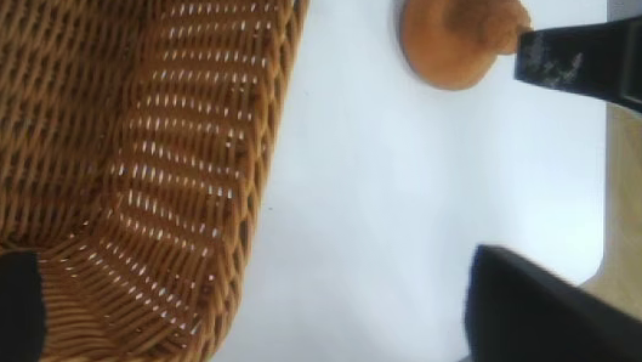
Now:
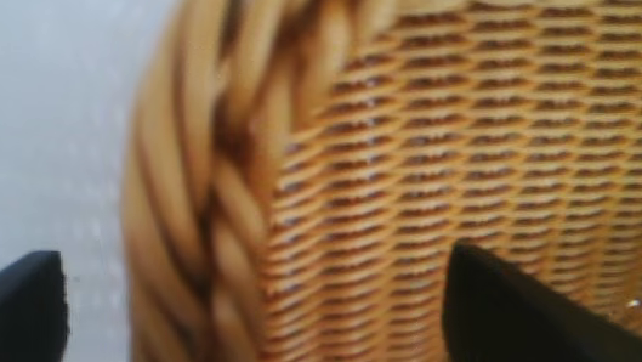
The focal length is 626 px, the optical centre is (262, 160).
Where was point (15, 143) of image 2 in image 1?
out of view
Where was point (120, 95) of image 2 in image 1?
out of view
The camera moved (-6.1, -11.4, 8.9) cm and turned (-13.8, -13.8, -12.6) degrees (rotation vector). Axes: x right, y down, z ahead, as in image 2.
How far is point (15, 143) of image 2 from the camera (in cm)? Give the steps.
Same point in image 1: out of view, so can't triangulate
Depth by eye ≈ 15.0 cm
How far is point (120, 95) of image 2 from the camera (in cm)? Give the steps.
Same point in image 1: out of view, so can't triangulate
Depth by eye ≈ 15.5 cm
